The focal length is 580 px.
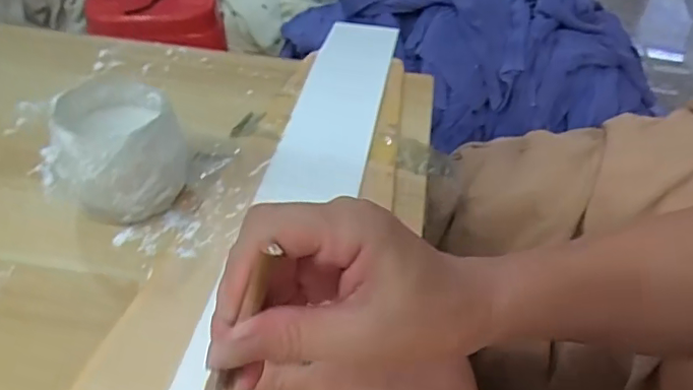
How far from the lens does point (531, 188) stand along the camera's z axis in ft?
1.910

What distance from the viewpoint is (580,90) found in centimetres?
115.1

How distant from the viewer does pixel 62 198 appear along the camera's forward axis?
0.438m

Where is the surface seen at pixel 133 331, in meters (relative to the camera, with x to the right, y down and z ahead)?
(-0.133, 0.085, 0.360)

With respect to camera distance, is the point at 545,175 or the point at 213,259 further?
the point at 545,175

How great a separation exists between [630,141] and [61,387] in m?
0.536

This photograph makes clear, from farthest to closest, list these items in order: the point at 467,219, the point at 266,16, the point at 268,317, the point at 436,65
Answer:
the point at 266,16 > the point at 436,65 > the point at 467,219 > the point at 268,317

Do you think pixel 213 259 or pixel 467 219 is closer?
pixel 213 259

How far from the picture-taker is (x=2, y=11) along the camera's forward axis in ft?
4.947

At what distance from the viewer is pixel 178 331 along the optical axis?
363mm

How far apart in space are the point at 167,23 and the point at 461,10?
590 mm

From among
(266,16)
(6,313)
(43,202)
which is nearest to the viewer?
(6,313)

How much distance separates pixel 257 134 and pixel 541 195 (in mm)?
281

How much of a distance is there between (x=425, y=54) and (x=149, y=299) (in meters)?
0.853

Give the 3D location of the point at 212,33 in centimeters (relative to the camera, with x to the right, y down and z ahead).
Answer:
(-28.9, -35.1, 125.1)

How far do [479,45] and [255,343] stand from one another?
1.007 m

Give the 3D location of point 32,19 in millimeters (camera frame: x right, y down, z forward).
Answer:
(-837, -466, 1539)

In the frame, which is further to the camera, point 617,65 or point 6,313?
point 617,65

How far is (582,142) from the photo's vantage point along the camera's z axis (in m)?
0.647

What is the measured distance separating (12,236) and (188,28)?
2.879 ft

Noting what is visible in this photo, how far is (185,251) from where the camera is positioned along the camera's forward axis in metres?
0.408

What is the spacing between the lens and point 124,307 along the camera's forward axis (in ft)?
1.240

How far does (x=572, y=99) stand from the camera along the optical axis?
3.756ft
